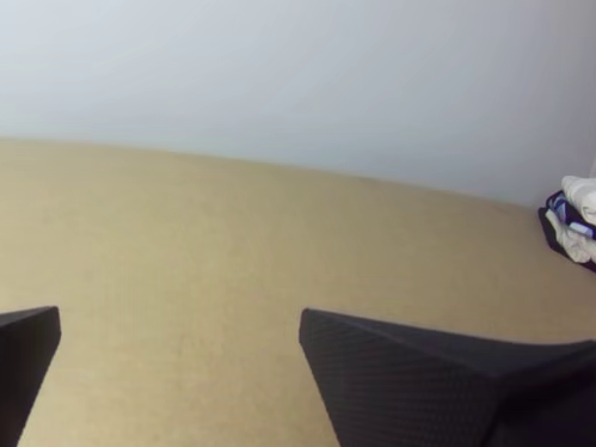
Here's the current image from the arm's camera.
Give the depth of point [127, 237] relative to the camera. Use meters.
0.351 meters
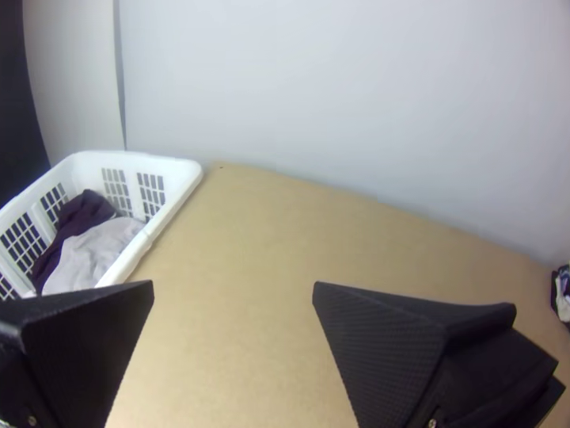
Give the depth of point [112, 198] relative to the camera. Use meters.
0.610 meters
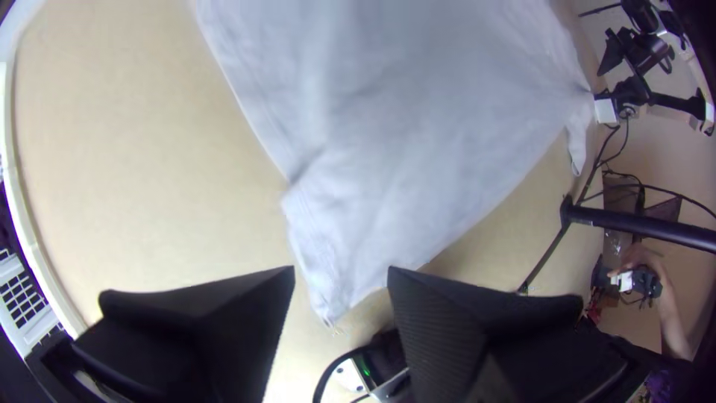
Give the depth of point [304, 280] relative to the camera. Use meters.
0.200 meters
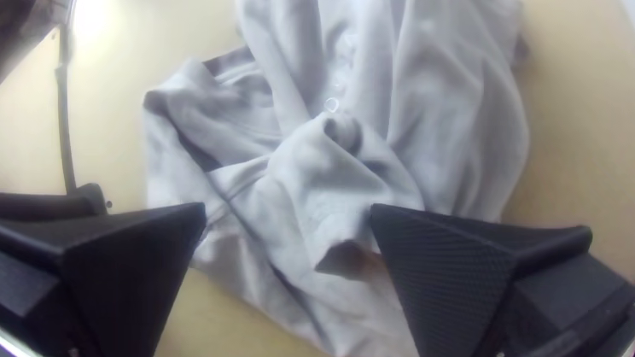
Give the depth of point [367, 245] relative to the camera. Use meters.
0.111 meters
